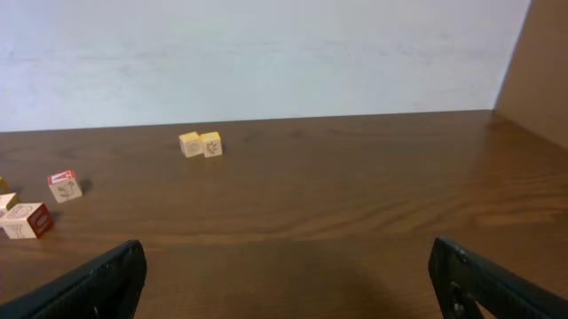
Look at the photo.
[request] Operator question: is the yellow-faced block at [209, 137] on the right of the gripper?
[reply] no
[request] what sideways move puts the gripper in line with the plain whitish block at [190, 140]? Give it in inches.
[reply] 5.8 inches to the left
[request] Approach-axis distance from fingertips to the plain whitish block at [190, 140], please. Give it in inches.
[reply] 14.0 inches
[request] Robot, how far forward along the tool axis is the yellow-faced block at [209, 137] from your fingertips? Give it in inches.
[reply] 14.2 inches
